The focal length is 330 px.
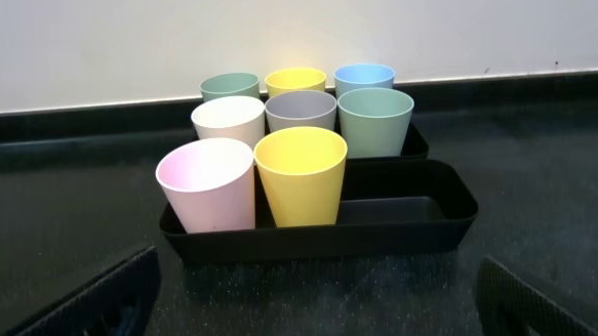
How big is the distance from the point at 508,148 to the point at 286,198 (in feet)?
1.07

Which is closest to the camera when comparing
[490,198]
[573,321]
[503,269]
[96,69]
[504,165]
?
[573,321]

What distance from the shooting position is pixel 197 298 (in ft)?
0.87

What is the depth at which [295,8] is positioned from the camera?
0.45 metres

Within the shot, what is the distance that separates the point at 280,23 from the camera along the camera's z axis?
1.501 feet

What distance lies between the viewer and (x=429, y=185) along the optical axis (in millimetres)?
336

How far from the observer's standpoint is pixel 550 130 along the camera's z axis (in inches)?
18.11

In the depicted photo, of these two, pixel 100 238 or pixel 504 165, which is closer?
pixel 100 238

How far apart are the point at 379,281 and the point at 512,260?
0.12 meters

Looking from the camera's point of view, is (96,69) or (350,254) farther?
(96,69)

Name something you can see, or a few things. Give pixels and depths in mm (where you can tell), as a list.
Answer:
- pink cup (209, 182)
- tray (429, 228): 266 mm

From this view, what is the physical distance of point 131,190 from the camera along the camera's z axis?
1.314 ft

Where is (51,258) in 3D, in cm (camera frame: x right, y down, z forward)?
(-23.4, 8.6, 31.3)

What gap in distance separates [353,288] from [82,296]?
0.23 meters

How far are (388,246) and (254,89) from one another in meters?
0.25

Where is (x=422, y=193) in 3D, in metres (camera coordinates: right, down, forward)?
(0.127, 0.026, 0.341)

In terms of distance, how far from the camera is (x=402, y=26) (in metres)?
0.47

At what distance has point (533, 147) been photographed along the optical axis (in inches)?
16.66
